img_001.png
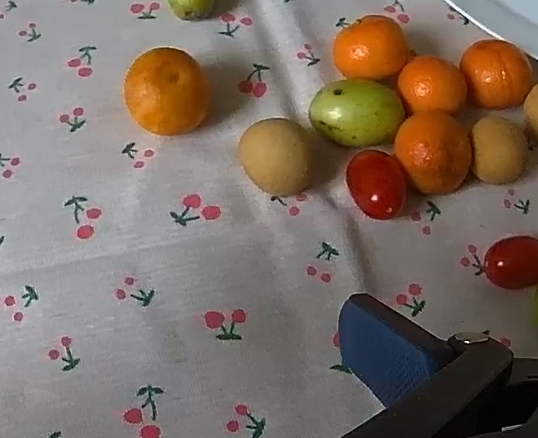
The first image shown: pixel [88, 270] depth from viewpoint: 21.4 centimeters.
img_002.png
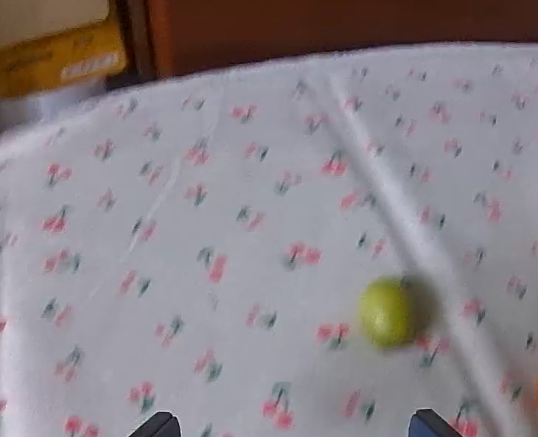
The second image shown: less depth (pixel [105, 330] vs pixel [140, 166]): Pixel [105, 330].
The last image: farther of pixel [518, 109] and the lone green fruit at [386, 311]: Pixel [518, 109].
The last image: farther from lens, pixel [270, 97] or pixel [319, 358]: Pixel [270, 97].
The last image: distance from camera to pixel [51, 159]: 31.2 centimeters.
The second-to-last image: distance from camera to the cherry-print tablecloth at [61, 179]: 23.1 centimeters.
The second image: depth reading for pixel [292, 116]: 33.7 centimeters.
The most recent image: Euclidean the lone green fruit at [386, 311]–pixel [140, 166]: 16.4 centimeters.
